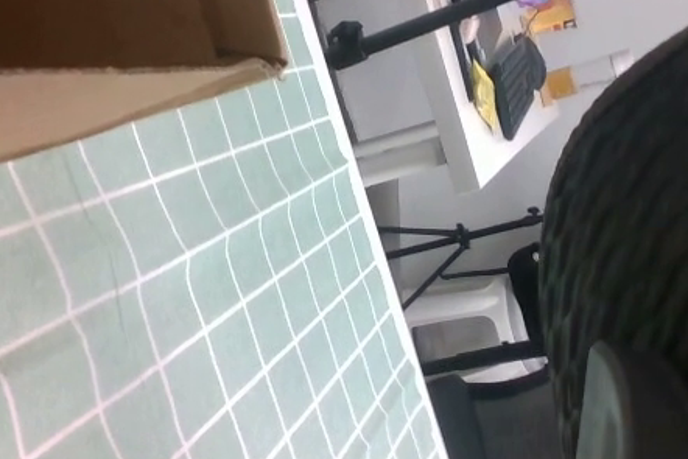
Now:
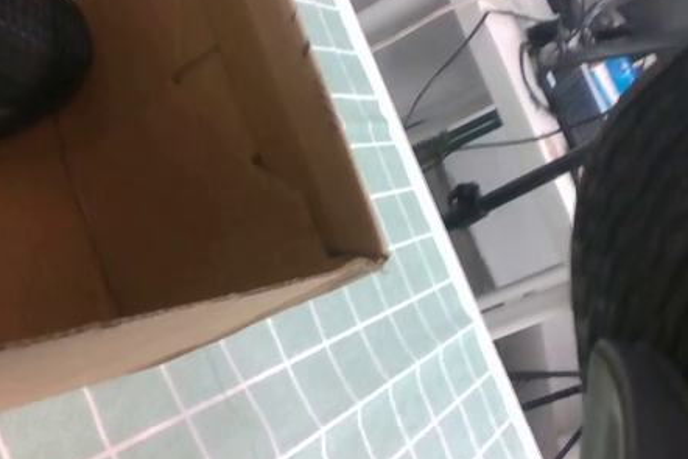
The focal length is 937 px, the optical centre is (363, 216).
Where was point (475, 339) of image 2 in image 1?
[348, 181]
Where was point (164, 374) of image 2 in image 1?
[12, 173]
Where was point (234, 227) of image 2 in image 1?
[107, 9]
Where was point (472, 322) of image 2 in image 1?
[346, 163]
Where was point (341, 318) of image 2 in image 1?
[213, 141]
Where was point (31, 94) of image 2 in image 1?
out of view
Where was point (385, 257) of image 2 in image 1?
[282, 64]
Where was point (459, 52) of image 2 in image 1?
out of view
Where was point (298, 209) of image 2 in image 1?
out of view
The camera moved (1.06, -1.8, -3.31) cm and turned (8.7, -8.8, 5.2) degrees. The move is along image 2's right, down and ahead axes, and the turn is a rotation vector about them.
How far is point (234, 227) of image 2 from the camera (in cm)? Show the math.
Same point in image 1: (107, 9)
Lens distortion: small
Corrected for the turn = (107, 9) rotated by (-8.7, 8.8, -5.2) degrees = (250, 175)
Disparity in y = 175 - 227 = -52 px
Pixels from centre = 175 - 216 = -41 px
Depth = (focal length * move down - pixels from centre * move ahead) / disparity = (937 * (-1.8) - (-41) * (-3.31)) / (-52) = (-1686.6 - 135.71) / (-52) = -1822.31 / (-52) = 35.0 cm
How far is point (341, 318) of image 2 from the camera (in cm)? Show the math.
Same point in image 1: (213, 141)
Lens distortion: small
Corrected for the turn = (213, 141) rotated by (-8.7, 8.8, -5.2) degrees = (359, 291)
Disparity in y = 291 - 318 = -27 px
Pixels from centre = 291 - 216 = 75 px
Depth = (focal length * move down - pixels from centre * move ahead) / disparity = (937 * (-1.8) - 75 * (-3.31)) / (-27) = (-1686.6 - (-248.25)) / (-27) = -1438.35 / (-27) = 53.3 cm
